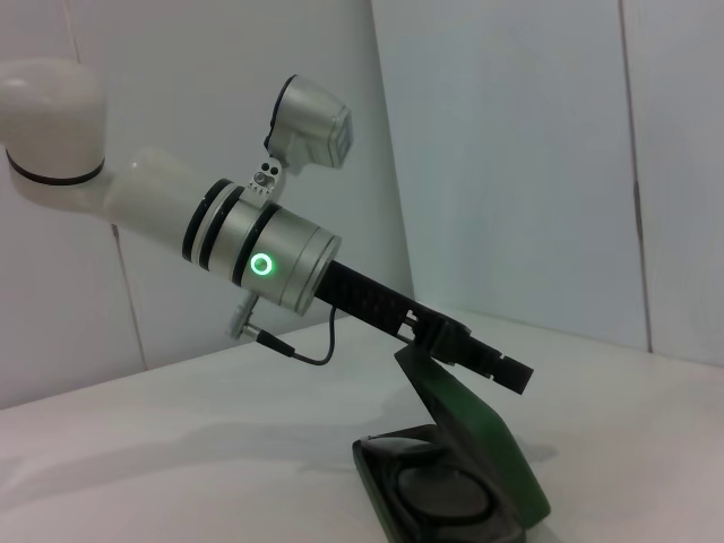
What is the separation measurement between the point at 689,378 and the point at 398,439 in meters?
0.256

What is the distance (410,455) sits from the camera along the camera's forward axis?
0.451 metres

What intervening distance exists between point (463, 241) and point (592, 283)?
20.9 cm

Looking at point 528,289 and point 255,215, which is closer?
point 255,215

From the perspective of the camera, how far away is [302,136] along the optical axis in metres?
0.421

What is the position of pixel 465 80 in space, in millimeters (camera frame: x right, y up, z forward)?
(107, 215, 768)

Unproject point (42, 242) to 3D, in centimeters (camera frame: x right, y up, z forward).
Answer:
(-35.0, 3.3, 74.1)

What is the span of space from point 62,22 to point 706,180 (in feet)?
2.109

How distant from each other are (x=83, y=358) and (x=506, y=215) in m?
0.500

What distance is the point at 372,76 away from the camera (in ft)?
3.038

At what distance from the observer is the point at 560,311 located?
717 mm

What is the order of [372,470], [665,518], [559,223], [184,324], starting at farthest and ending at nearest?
[184,324] → [559,223] → [372,470] → [665,518]

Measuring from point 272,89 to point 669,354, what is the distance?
54.6cm

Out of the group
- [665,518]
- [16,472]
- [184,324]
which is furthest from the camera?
[184,324]

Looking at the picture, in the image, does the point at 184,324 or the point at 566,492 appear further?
the point at 184,324

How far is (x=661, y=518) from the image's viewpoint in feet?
1.261

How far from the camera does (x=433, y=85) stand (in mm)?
823

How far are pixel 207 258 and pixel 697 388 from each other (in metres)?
0.393

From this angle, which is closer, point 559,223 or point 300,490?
point 300,490

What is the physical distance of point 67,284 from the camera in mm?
759

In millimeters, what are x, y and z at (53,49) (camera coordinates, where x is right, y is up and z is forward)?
(-331, 235, 726)

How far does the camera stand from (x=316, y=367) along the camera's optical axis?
0.737 m

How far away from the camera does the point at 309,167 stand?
89.5cm
